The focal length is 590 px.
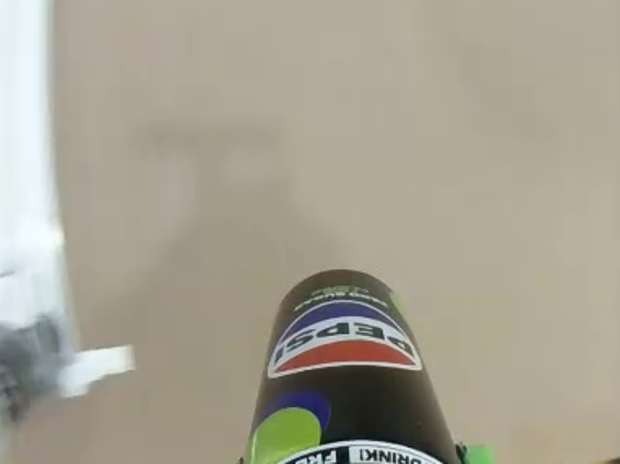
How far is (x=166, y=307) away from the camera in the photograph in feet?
1.221

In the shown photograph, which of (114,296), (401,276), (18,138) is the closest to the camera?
(18,138)

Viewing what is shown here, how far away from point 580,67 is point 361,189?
19.9 cm

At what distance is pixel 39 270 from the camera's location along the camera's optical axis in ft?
1.134

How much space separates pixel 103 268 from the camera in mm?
363

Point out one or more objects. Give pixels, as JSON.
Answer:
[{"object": "black can", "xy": [349, 440]}]

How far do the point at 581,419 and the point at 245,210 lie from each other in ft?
1.053

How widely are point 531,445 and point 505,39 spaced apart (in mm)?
315

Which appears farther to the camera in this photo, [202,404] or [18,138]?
[202,404]

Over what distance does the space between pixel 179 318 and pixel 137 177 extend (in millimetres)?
95

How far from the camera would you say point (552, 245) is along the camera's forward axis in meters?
0.416

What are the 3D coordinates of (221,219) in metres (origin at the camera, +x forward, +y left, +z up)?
(0.373, 0.056, 0.008)

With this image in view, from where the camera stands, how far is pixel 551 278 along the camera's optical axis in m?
0.418

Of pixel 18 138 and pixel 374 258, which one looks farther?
pixel 374 258

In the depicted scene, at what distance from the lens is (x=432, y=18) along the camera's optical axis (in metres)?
0.385

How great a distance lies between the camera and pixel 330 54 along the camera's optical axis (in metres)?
0.376

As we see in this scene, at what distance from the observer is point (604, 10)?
1.334ft

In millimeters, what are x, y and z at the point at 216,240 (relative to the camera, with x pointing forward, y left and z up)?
(374, 60, -5)
